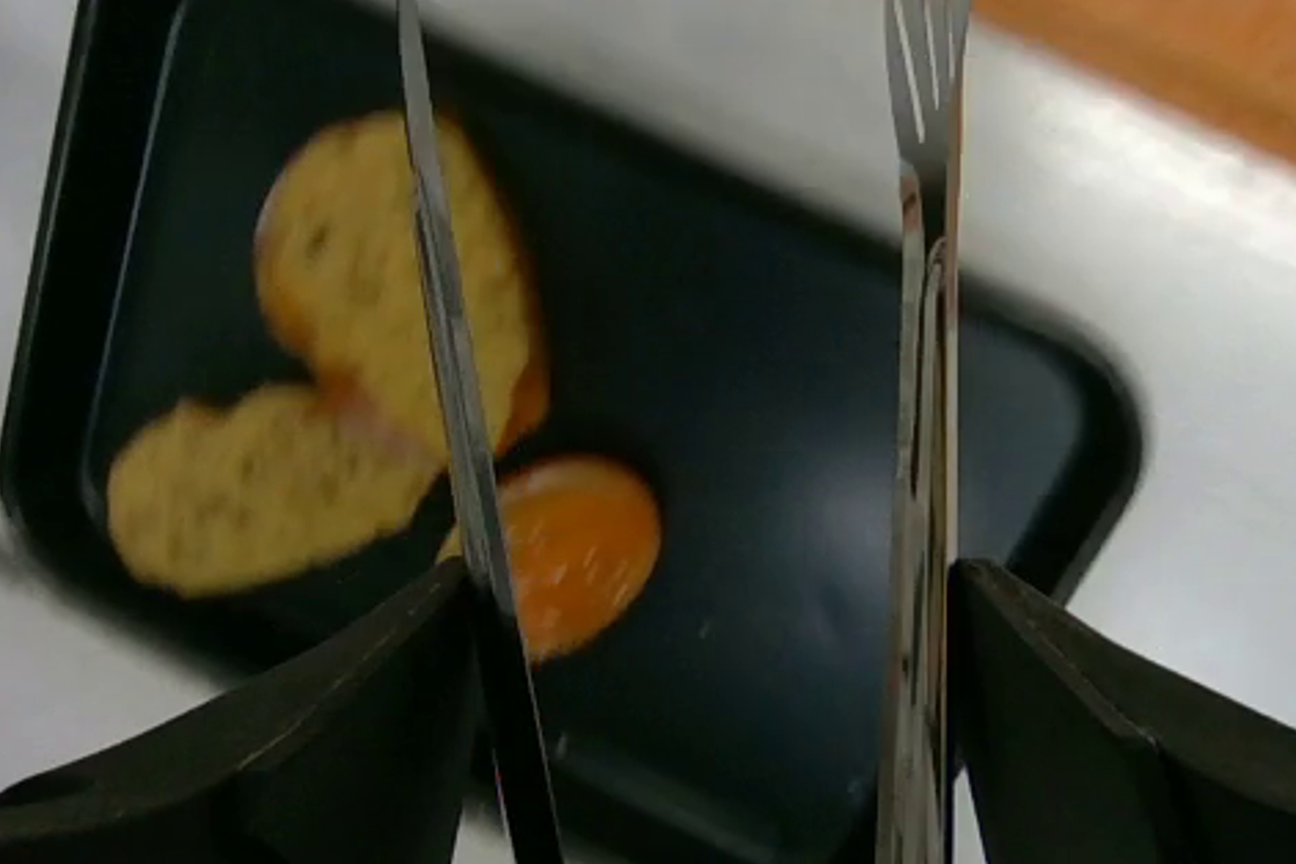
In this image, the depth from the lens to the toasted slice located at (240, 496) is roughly 343 mm.
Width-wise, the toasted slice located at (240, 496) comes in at 61 mm.
